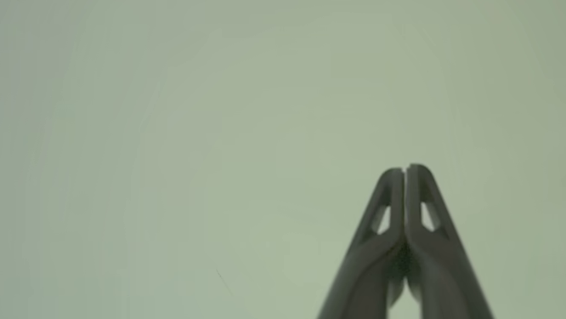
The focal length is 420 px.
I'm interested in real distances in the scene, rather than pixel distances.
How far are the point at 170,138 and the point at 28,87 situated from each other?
0.543ft

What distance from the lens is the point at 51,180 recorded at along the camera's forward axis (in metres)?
0.659

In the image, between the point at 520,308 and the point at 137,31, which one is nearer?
the point at 137,31

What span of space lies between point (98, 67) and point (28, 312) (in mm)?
518

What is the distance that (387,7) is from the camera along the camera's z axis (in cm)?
47.5

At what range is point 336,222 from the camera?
668mm

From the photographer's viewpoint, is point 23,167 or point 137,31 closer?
point 137,31

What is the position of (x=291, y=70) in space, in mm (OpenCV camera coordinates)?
(12, -109, 534)

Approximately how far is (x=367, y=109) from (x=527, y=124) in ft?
0.742

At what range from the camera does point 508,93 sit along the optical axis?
0.512 metres

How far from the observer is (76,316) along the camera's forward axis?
83.7cm

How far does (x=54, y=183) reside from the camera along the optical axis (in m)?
0.661

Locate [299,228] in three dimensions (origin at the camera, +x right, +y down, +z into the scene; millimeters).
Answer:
(28, 108, 683)

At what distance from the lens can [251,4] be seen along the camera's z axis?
19.44 inches

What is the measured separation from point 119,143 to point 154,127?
5.5cm

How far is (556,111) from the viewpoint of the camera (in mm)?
517

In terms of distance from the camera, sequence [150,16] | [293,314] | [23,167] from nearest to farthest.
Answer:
[150,16]
[23,167]
[293,314]

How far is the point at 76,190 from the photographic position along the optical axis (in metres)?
0.666

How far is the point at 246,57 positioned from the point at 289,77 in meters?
0.054

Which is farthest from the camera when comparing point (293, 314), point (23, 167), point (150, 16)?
point (293, 314)

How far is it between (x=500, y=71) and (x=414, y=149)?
15.7 cm

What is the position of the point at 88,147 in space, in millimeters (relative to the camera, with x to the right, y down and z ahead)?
(-245, -16, 622)

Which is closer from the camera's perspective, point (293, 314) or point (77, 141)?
point (77, 141)
